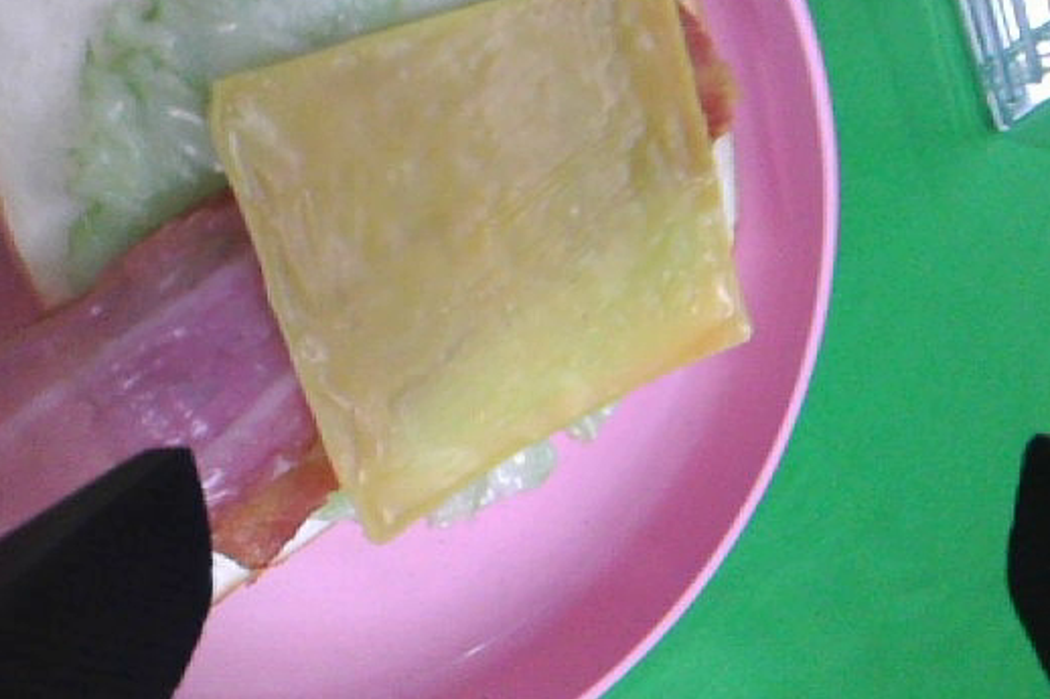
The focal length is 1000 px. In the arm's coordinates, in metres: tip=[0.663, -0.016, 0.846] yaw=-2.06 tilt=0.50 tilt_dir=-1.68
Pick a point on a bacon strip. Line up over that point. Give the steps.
Bacon strip: pixel (151, 365)
Where the gripper would land: (413, 344)
Offset right in the image ≈ -0.044 m
Offset up in the image ≈ 0.000 m
Image right, in the arm's axes = (cos(yaw), sin(yaw)) = (cos(-2.06), sin(-2.06)) = (-0.470, -0.883)
Image up, in the arm's axes = (-sin(yaw), cos(yaw)) = (0.883, -0.470)
Move = offset right × image right + offset up × image up = -0.044 × (-0.470, -0.883) + 0.000 × (0.883, -0.470) = (0.021, 0.039) m
Goal = tip + move = (0.663, -0.016) + (0.021, 0.039) = (0.684, 0.023) m
Length of the move = √(0.021² + 0.039²) = 0.044 m
Lined up before moving (within 0.02 m)? 0.044 ≥ 0.02, so no
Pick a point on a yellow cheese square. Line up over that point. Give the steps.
Yellow cheese square: pixel (483, 234)
Where the gripper would land: (413, 344)
Offset right in the image ≈ 0.014 m
Offset up in the image ≈ 0.020 m
Image right, in the arm's axes = (cos(yaw), sin(yaw)) = (cos(-2.06), sin(-2.06)) = (-0.470, -0.883)
Image up, in the arm's axes = (-sin(yaw), cos(yaw)) = (0.883, -0.470)
Move = offset right × image right + offset up × image up = 0.014 × (-0.470, -0.883) + 0.020 × (0.883, -0.470) = (0.011, -0.022) m
Goal = tip + move = (0.663, -0.016) + (0.011, -0.022) = (0.674, -0.038) m
Length of the move = √(0.011² + (-0.022)²) = 0.025 m
Lined up before moving (within 0.02 m)? 0.025 ≥ 0.02, so no
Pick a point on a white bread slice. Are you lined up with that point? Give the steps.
White bread slice: pixel (17, 73)
Where the gripper would land: (413, 344)
Offset right in the image ≈ -0.061 m
Offset up in the image ≈ 0.049 m
Image right, in the arm's axes = (cos(yaw), sin(yaw)) = (cos(-2.06), sin(-2.06)) = (-0.470, -0.883)
Image up, in the arm's axes = (-sin(yaw), cos(yaw)) = (0.883, -0.470)
Move = offset right × image right + offset up × image up = -0.061 × (-0.470, -0.883) + 0.049 × (0.883, -0.470) = (0.072, 0.031) m
Goal = tip + move = (0.663, -0.016) + (0.072, 0.031) = (0.735, 0.015) m
Length of the move = √(0.072² + 0.031²) = 0.078 m
Lined up (within 0.02 m)? 0.078 ≥ 0.02, so no
